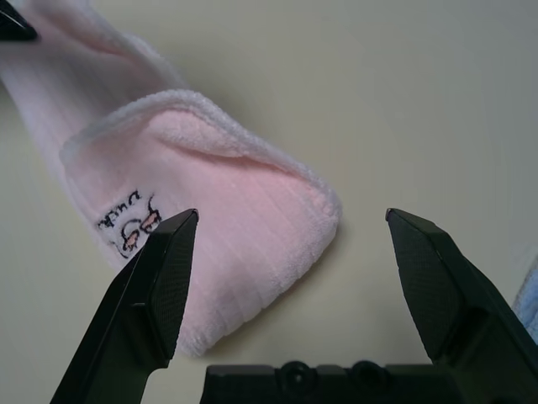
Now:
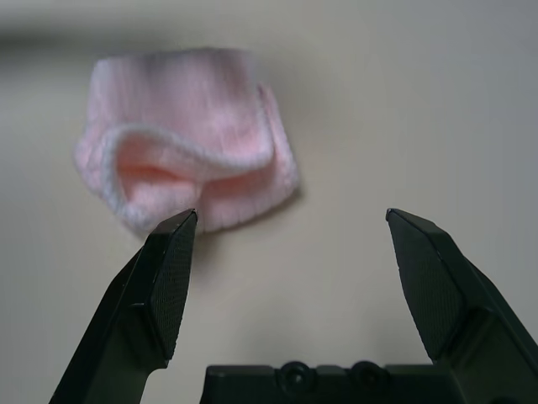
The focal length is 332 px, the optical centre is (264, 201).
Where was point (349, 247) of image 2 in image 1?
[330, 159]
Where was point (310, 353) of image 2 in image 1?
[332, 268]
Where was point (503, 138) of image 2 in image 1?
[430, 21]
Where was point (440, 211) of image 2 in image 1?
[401, 99]
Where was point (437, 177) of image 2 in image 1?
[386, 71]
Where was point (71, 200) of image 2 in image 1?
[24, 214]
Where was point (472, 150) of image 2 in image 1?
[407, 40]
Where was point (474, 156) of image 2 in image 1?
[411, 44]
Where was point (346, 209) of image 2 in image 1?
[314, 126]
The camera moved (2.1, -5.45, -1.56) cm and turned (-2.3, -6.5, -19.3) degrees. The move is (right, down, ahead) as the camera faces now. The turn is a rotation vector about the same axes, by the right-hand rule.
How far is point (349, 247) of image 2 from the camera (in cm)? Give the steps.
Same point in image 1: (330, 159)
Lens distortion: small
Without the rotation = (330, 159) rotated by (2.3, 6.5, 19.3) degrees = (383, 176)
Parallax in y = 176 - 247 = -71 px
Pixels from centre = 176 - 201 = -25 px
Depth = (focal length * move down - pixels from centre * move ahead) / parallax = (332 * (-5.45) - (-25) * (-1.56)) / (-71) = (-1809.4 - 39) / (-71) = -1848.4 / (-71) = 26.0 cm
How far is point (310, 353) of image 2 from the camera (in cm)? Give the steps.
Same point in image 1: (332, 268)
Lens distortion: small
Without the rotation = (332, 268) rotated by (2.3, 6.5, 19.3) degrees = (346, 281)
Parallax in y = 281 - 353 = -72 px
Pixels from centre = 281 - 201 = 80 px
Depth = (focal length * move down - pixels from centre * move ahead) / parallax = (332 * (-5.45) - 80 * (-1.56)) / (-72) = (-1809.4 - (-124.8)) / (-72) = -1684.6 / (-72) = 23.4 cm
